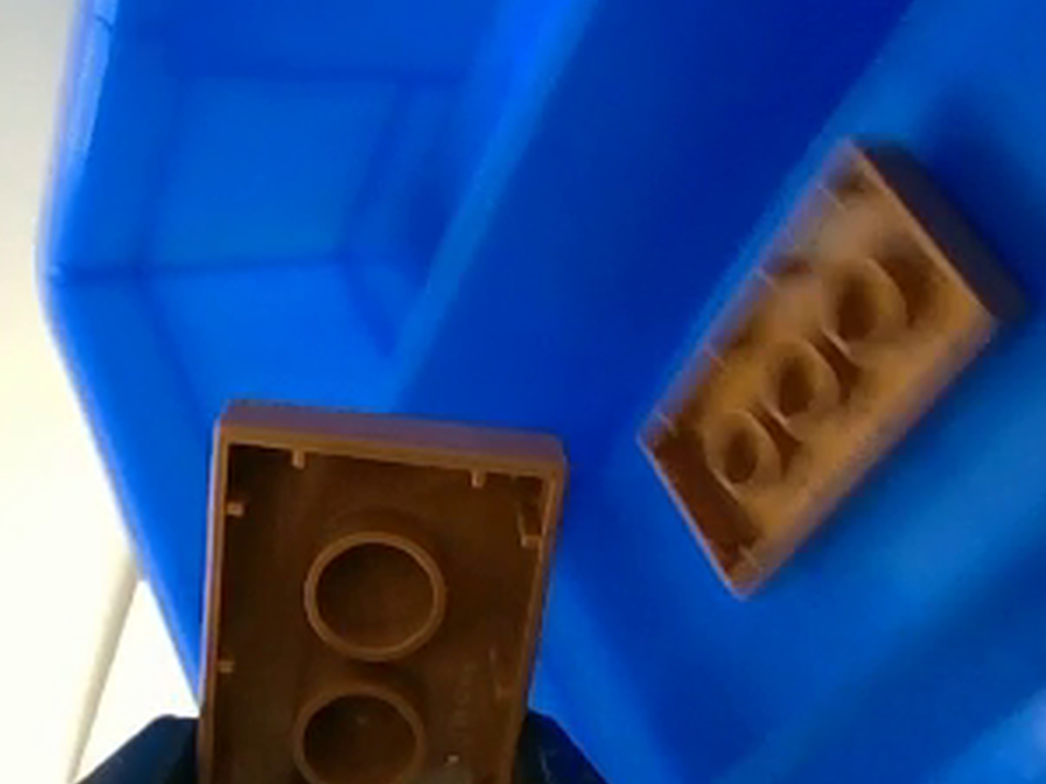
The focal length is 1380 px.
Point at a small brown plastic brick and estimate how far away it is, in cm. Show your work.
Pixel: (379, 544)
Endpoints: (204, 696), (521, 725)
Size in pixels = √((521 − 204)² + (725 − 696)²) = 318 px
Physical size ≈ 3.1 cm
Distance = focal length × physical size / size in pixels = 1380 × 3.1 / 318 = 13.5 cm
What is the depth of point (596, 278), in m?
0.21
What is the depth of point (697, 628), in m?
0.24
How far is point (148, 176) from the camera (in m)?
0.26
